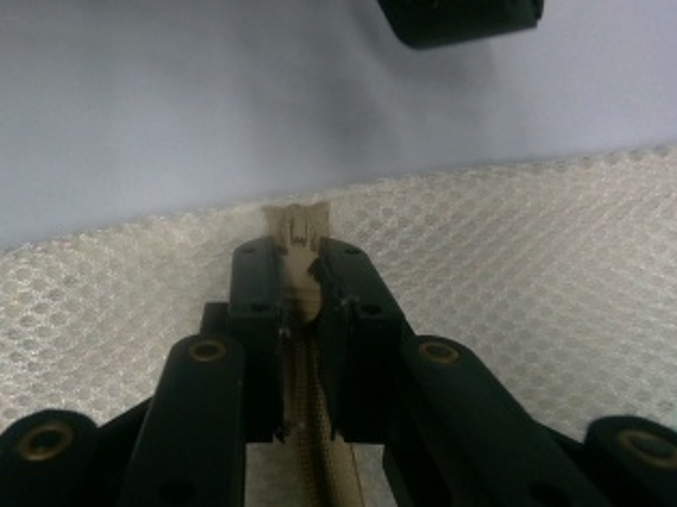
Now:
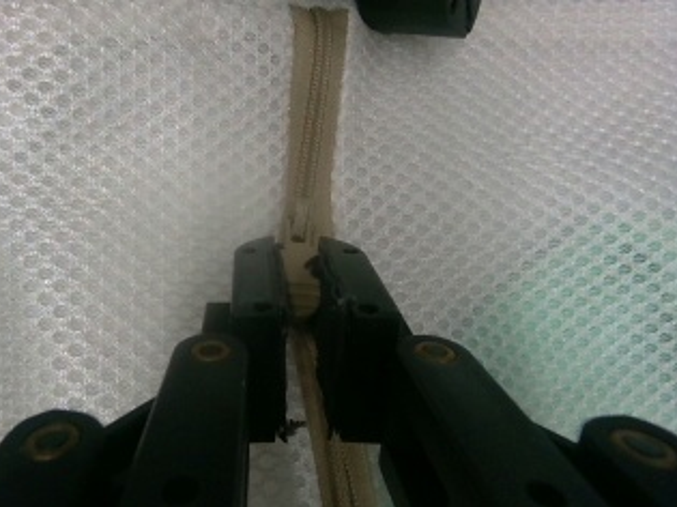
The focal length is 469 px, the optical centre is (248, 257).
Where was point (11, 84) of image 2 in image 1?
out of view
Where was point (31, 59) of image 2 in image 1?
[14, 293]
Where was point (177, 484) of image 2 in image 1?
on the gripper
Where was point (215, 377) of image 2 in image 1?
on the gripper
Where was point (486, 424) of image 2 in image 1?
on the gripper
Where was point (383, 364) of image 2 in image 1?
on the gripper
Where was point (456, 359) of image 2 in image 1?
on the gripper
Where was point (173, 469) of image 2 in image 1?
on the gripper
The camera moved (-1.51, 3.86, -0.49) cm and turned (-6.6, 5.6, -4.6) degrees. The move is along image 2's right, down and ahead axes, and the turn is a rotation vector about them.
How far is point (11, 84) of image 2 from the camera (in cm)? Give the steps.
In image 1: out of view, so can't triangulate
Estimated depth ≈ 11.1 cm
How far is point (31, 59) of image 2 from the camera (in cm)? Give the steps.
In image 1: (14, 293)
Lens distortion: small
Corrected for the turn = (14, 293) rotated by (6.6, -5.6, 4.6) degrees = (-46, 218)
Parallax in y = 218 − 59 = 159 px
Pixels from centre = 218 − 257 = -39 px
Depth = (focal length × move down − pixels from centre × move ahead) ÷ parallax = (469 × 3.86 − (-39) × (-0.49)) ÷ 159 = (1810.34 − 19.11) ÷ 159 = 1791.23 ÷ 159 = 11.3 cm
